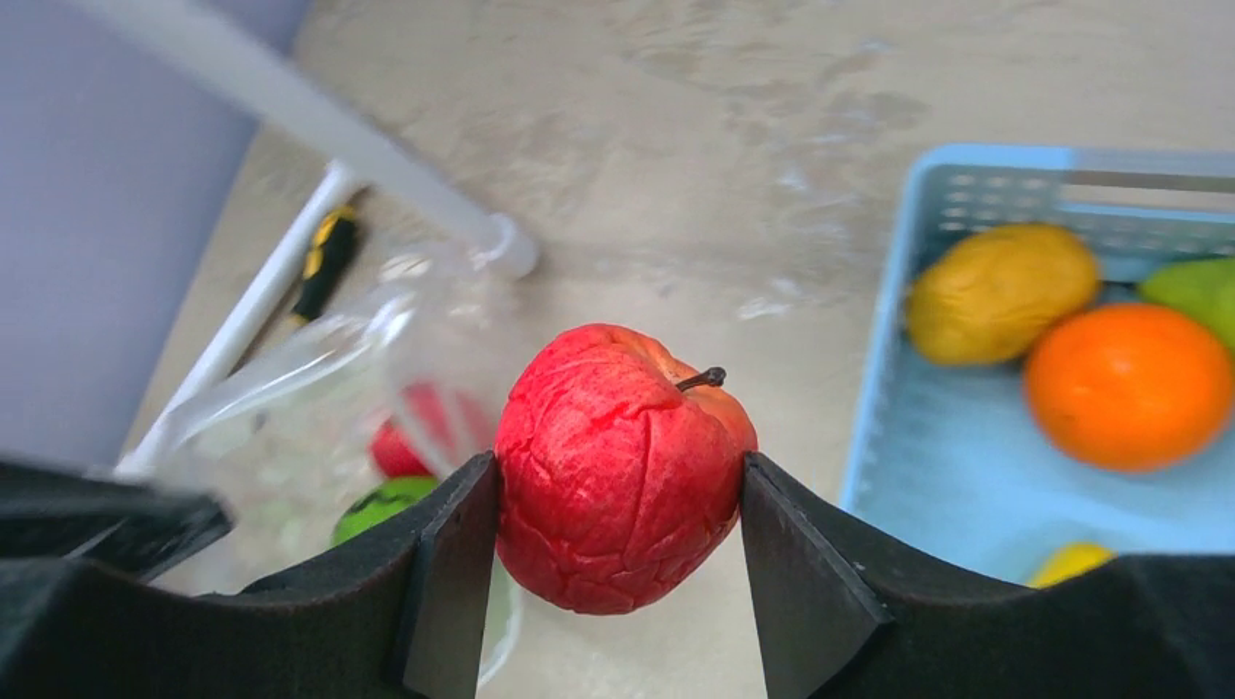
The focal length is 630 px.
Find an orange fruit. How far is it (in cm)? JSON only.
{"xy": [1129, 370], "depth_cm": 26.0}
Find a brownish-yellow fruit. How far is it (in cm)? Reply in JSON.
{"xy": [1014, 280], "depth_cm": 29.4}
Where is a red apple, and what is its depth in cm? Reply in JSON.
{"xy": [624, 430], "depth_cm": 13.1}
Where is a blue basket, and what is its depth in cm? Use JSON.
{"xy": [963, 484], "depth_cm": 33.1}
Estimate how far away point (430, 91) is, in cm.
54.6
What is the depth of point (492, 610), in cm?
41.8
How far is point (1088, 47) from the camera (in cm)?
36.0
